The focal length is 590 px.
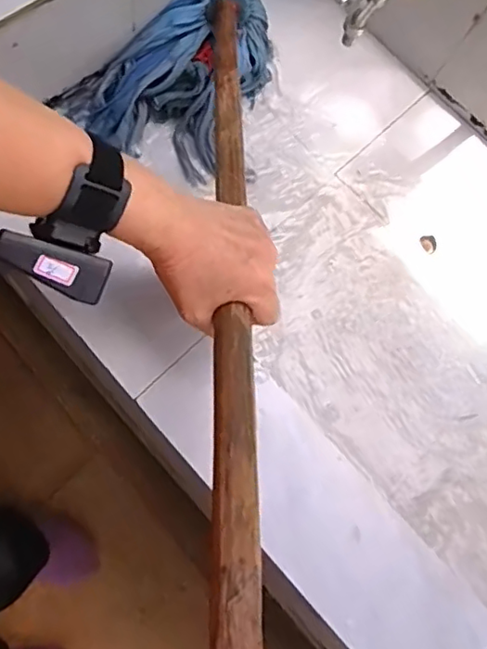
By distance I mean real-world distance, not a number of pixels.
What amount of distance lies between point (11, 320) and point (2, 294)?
0.180 feet

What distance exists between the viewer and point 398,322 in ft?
2.362

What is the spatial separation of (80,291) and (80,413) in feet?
2.886

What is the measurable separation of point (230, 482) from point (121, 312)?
20.0 cm

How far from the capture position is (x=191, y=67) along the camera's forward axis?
27.57 inches

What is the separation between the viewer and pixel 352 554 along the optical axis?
46.8cm

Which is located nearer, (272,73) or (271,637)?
(272,73)

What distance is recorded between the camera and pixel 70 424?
1.199 m

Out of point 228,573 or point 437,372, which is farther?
point 437,372

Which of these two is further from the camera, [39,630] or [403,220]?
[39,630]

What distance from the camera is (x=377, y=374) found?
0.703 m

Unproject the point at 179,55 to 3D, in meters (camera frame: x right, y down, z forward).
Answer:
(-0.081, -0.338, 0.699)

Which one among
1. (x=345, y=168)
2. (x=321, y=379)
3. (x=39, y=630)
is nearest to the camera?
(x=321, y=379)

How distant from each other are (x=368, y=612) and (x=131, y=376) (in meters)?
0.234

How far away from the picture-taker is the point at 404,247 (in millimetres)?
747

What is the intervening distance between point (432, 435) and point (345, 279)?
0.197 metres

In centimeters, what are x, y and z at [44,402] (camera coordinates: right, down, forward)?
(-39.0, 14.5, 120.5)

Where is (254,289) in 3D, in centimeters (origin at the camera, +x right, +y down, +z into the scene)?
(0.7, -2.4, 38.8)

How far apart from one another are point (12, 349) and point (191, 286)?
3.017 ft

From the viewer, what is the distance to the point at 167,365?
1.569ft

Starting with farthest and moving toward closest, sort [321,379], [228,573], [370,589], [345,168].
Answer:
1. [345,168]
2. [321,379]
3. [370,589]
4. [228,573]

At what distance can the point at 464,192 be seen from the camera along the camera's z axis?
77.6 centimetres

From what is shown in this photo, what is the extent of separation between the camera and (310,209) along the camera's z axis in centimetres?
73.9
